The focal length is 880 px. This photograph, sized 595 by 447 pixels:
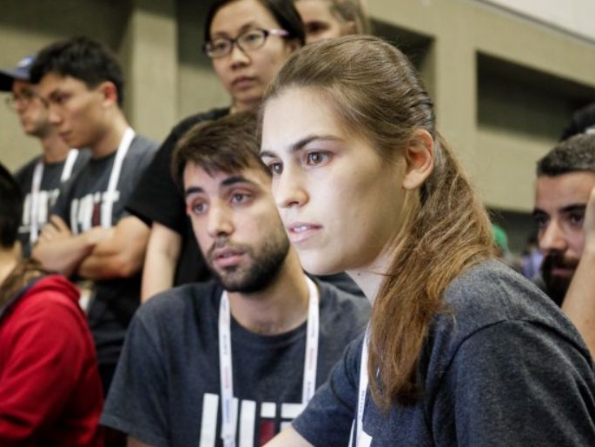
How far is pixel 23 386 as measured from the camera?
2.13 meters

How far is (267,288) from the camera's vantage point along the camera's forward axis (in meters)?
1.95

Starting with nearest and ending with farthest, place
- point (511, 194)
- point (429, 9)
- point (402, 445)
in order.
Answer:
point (402, 445) < point (429, 9) < point (511, 194)

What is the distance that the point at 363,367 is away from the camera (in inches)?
47.9

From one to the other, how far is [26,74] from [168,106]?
3.00 metres

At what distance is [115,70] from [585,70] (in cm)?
734

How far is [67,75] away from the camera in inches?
122

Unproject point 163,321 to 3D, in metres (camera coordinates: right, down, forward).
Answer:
(-0.31, 0.23, 2.05)

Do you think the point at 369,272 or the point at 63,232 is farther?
the point at 63,232

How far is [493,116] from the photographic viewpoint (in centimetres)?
972

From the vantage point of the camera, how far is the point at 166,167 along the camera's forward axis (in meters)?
2.50

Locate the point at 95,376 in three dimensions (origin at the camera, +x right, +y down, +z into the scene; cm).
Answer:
(-54, 41, 234)

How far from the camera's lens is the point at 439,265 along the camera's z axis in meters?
1.11

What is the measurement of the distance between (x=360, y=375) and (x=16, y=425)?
1186 mm

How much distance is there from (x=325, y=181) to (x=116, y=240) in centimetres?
152

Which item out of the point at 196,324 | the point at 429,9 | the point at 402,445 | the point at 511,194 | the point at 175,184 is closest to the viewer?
the point at 402,445

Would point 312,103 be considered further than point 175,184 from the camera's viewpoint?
No

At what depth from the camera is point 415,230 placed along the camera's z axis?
120cm

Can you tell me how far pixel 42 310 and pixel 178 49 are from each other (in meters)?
4.80

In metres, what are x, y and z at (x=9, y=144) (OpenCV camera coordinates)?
(-2.00, -0.55, 6.02)

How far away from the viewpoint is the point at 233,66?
99.8 inches

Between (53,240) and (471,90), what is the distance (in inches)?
257

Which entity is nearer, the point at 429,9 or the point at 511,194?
the point at 429,9
